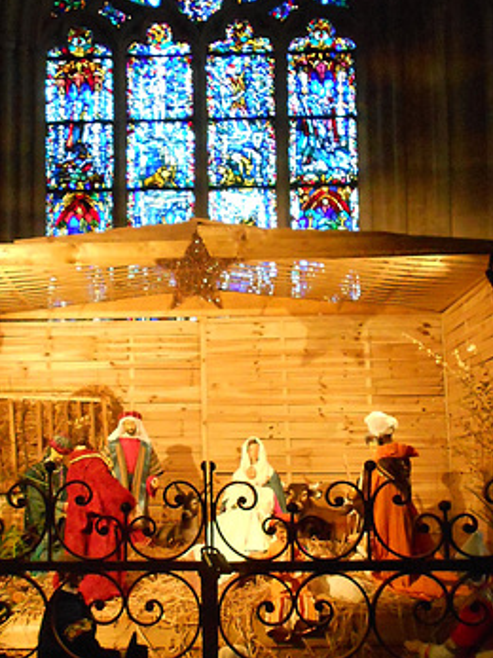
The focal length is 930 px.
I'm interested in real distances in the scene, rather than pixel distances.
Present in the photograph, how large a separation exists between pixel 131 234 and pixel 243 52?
4794 mm

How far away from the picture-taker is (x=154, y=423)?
9.72m

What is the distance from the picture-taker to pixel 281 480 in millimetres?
9522

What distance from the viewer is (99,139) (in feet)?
35.9

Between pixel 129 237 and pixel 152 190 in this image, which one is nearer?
pixel 129 237

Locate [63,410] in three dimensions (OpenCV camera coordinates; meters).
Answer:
(-1.93, 0.86, 9.64)

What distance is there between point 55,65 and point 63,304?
327 centimetres

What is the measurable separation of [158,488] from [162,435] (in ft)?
1.90

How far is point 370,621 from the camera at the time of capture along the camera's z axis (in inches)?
124

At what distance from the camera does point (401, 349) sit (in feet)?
32.4

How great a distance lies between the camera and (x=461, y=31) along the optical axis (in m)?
10.4

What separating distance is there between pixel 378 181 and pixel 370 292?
5.77 ft

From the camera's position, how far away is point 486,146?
393 inches

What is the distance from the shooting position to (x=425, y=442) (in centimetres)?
968

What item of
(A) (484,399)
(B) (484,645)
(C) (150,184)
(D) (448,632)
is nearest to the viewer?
(B) (484,645)

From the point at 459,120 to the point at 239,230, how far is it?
379 cm

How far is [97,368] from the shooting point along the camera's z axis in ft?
32.1

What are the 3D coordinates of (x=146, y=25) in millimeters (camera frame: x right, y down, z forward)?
(-1202, -3592, 11424)

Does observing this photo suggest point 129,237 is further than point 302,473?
No

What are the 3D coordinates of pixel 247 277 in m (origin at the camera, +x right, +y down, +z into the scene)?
(0.00, -0.47, 8.78)

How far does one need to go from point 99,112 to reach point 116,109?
21 centimetres

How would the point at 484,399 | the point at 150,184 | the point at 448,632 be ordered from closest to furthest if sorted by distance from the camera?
the point at 448,632
the point at 484,399
the point at 150,184

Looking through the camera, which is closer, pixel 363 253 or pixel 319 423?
pixel 363 253
